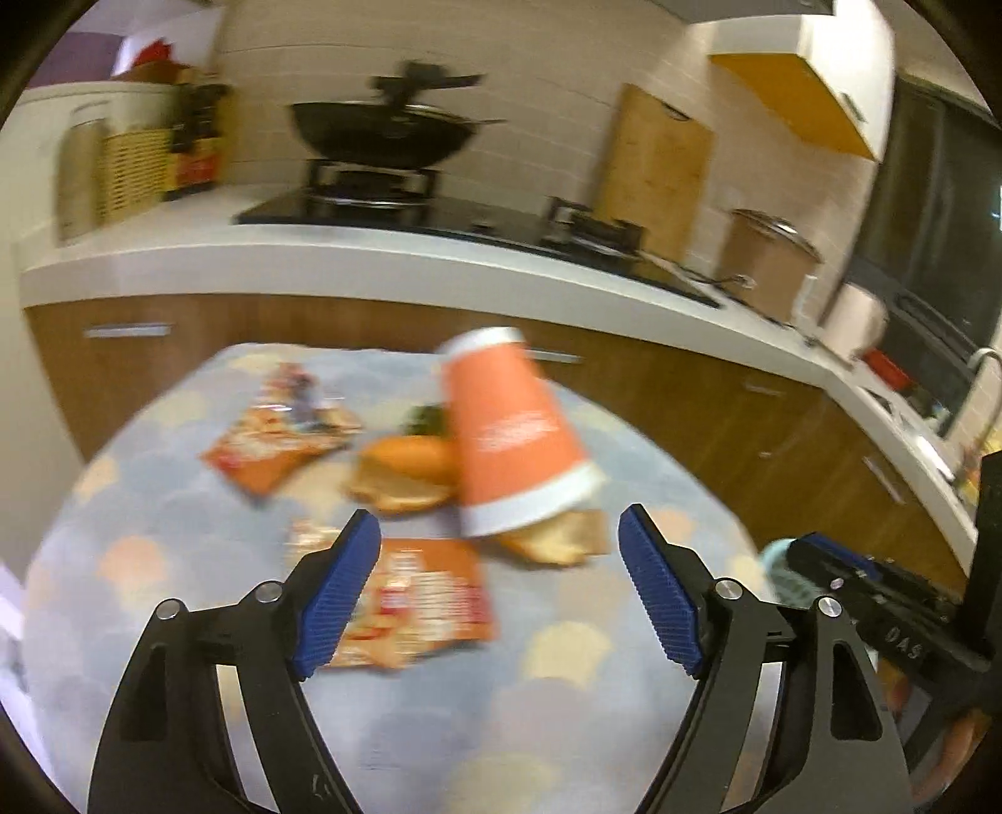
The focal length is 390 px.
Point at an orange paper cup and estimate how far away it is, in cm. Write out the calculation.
Location: (526, 468)
Opposite edges: (506, 327), (534, 522)
Apparent size = √((534 - 506)² + (522 - 327)²) = 197 px
True size ≈ 12.1 cm
Distance from the camera = focal length · true size / apparent size = 390 · 12.1 / 197 = 24.0 cm
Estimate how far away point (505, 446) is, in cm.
22.1
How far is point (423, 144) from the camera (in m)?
0.435
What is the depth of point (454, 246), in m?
0.380
